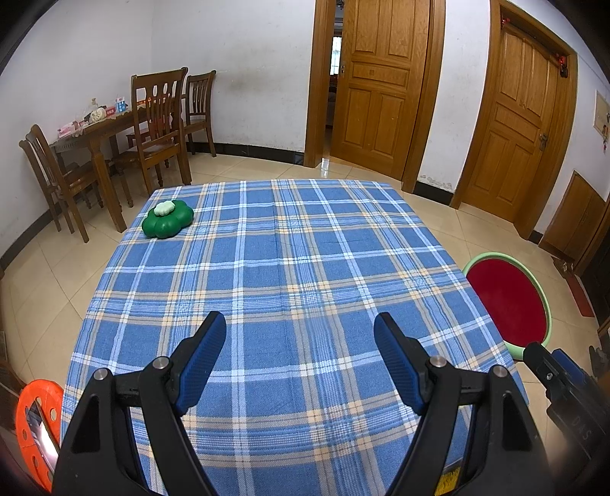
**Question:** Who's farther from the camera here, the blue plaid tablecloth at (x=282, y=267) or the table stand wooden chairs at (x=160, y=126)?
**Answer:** the table stand wooden chairs

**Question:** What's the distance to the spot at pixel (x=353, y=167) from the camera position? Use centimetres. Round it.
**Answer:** 208 centimetres

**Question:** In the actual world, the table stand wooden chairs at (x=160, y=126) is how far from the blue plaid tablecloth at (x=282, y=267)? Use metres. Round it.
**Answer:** 1.39 metres

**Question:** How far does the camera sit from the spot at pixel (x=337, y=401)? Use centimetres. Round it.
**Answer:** 18 centimetres

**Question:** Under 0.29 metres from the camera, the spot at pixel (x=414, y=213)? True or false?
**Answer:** false

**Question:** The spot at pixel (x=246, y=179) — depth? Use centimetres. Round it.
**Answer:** 177 centimetres

